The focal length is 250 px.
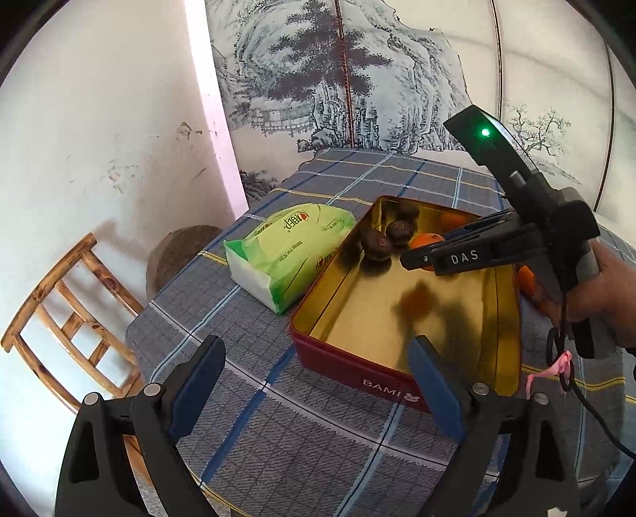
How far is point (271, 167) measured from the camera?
0.903 metres

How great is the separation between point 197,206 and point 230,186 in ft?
0.660

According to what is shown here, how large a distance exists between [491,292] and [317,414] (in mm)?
226

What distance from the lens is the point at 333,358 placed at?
0.156 meters

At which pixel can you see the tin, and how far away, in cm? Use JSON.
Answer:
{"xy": [358, 369], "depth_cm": 15.0}

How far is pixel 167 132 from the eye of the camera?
2.176 ft

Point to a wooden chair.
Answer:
(67,314)

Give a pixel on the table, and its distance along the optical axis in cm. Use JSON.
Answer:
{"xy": [318, 446], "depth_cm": 14.4}

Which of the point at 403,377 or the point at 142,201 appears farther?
the point at 142,201

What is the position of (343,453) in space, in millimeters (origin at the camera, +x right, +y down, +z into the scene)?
(19, 130, 138)

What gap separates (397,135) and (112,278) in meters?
0.925

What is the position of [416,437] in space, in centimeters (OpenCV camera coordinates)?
(7.3, 12.2, 13.8)

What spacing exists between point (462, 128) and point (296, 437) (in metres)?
0.242

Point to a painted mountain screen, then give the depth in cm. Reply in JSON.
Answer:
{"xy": [342, 79], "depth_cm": 59.3}

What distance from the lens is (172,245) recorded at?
75.4 centimetres

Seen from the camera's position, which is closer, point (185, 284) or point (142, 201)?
point (185, 284)

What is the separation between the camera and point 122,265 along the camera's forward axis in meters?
0.633

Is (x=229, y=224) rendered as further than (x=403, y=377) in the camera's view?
Yes

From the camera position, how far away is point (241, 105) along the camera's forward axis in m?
0.743

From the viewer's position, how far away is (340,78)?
0.595m

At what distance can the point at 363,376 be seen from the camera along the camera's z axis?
0.154m
